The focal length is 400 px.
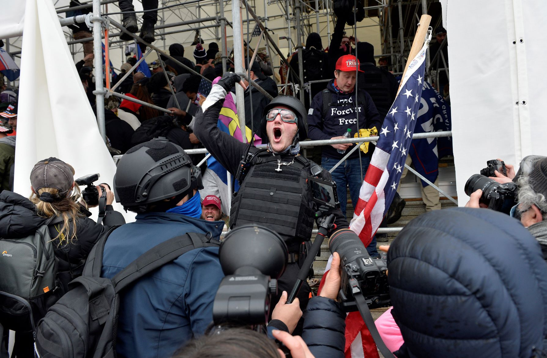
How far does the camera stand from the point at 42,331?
1355 millimetres

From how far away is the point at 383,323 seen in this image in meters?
1.72

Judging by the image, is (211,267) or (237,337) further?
(211,267)

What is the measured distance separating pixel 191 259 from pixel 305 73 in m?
5.43

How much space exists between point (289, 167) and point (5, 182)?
110 inches

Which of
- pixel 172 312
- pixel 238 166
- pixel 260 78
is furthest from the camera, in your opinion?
pixel 260 78

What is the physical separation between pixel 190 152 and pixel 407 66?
1955 millimetres

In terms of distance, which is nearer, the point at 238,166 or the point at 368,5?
the point at 238,166

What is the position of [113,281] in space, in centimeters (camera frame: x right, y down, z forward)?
(-56, 36, 143)

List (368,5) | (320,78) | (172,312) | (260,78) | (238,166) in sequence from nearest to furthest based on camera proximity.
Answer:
(172,312), (238,166), (260,78), (320,78), (368,5)

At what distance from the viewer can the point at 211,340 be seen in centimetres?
75

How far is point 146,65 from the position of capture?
8531 millimetres

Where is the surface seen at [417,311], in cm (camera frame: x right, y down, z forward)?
(32, 29, 89)

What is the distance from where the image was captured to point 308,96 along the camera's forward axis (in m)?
6.51

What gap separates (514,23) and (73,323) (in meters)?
3.10

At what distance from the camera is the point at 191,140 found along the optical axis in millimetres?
4559

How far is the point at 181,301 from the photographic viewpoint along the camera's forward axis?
4.57ft

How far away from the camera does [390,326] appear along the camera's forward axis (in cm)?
171

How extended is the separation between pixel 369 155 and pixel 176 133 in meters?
2.14

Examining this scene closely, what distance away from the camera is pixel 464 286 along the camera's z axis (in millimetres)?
821

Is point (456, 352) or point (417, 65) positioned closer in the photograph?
point (456, 352)

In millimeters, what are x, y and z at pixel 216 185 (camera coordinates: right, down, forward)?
(-600, 69, 4254)

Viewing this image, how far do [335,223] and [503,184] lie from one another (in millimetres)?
952
